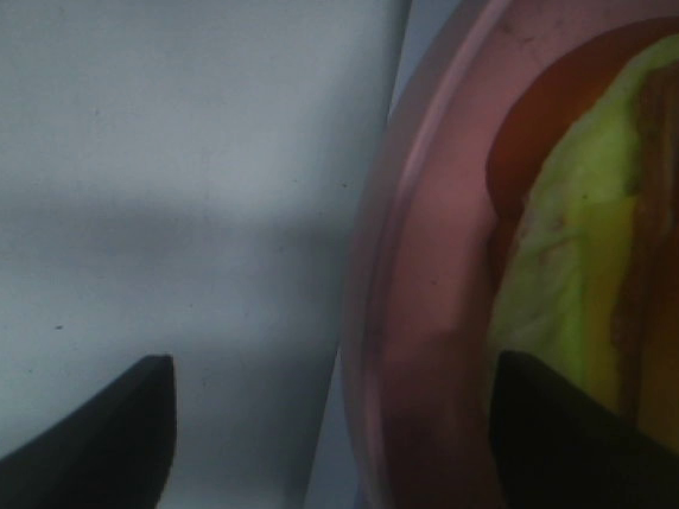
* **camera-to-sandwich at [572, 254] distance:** 12.9 cm
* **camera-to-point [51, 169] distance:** 16.4 cm
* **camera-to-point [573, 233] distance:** 12.9 cm
